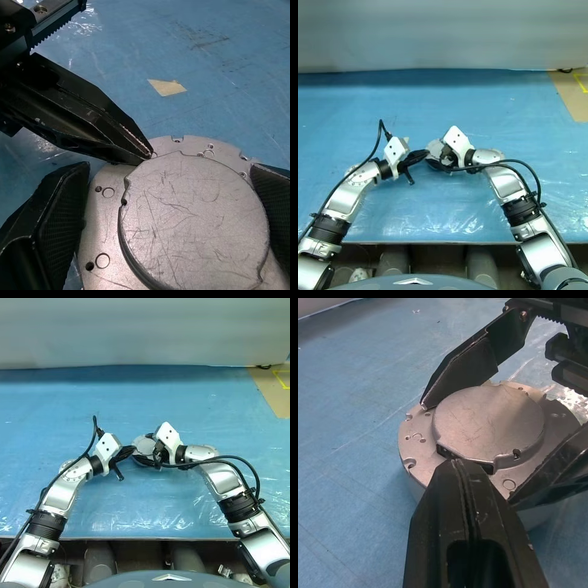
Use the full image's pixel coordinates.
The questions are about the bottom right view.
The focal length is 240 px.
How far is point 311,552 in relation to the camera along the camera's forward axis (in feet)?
0.396

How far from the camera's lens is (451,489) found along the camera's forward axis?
7.4cm

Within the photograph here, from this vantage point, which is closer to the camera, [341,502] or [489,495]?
[489,495]

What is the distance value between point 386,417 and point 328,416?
54mm

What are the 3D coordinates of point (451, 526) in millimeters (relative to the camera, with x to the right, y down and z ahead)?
(2, 22, 61)

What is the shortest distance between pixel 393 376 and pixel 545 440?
0.187m

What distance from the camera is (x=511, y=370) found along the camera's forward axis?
0.245 meters

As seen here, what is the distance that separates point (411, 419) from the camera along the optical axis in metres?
0.133

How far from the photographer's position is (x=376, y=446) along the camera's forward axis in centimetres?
17.7

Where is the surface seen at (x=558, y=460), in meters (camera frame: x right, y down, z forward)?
(0.038, 0.006, 0.079)

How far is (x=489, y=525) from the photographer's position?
2.45 inches

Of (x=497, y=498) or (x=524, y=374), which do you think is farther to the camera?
(x=524, y=374)

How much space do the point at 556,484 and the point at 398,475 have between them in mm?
102

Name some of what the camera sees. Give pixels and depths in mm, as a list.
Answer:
- lid (487,421): 117 mm
- motor housing (413,441): 121 mm

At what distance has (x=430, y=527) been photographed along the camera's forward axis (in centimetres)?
6.3

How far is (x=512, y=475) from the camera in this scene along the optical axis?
101 millimetres

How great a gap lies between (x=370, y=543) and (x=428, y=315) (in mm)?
383

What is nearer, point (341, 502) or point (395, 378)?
point (341, 502)
